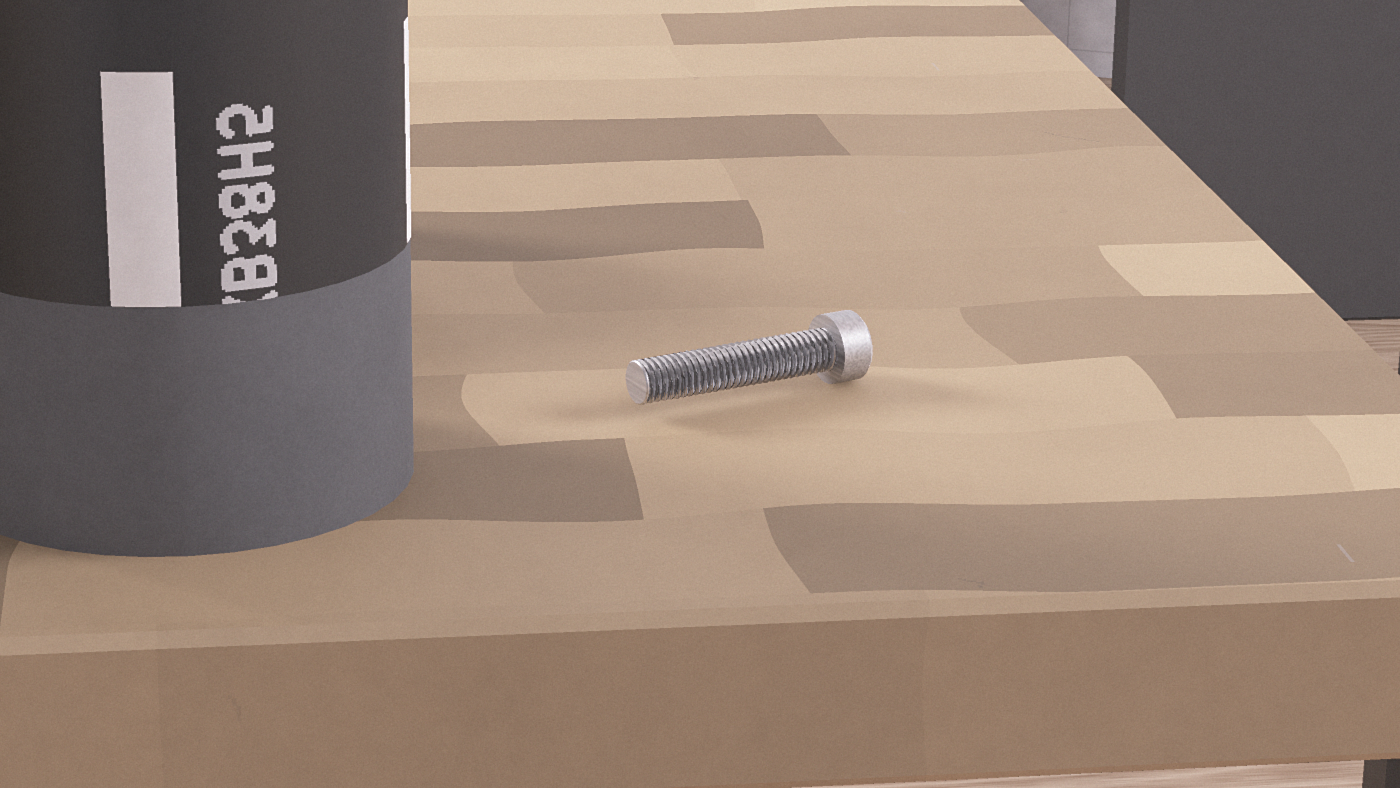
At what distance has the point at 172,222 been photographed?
505 millimetres

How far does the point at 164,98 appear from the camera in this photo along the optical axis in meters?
0.499

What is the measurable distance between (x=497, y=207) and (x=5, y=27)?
0.703 feet

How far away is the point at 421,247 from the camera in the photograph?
2.222ft

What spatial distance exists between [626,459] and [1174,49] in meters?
2.323

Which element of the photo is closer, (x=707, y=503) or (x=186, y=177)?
(x=186, y=177)

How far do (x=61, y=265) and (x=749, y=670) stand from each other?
0.119 meters

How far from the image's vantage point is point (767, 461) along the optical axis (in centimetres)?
56.6

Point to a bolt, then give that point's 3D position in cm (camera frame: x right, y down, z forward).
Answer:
(757, 361), at (1.0, -0.6, 59.1)

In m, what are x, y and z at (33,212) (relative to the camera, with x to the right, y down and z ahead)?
(-0.099, -0.027, 0.507)

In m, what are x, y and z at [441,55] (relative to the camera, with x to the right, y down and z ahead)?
(-0.062, -0.082, 0.827)

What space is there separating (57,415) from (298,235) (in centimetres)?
4.6

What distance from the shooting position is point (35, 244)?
50.9 centimetres

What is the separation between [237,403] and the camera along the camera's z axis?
0.517 m

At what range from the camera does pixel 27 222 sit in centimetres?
50.8

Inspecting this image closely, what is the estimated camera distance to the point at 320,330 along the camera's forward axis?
0.522 m

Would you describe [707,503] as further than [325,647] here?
Yes
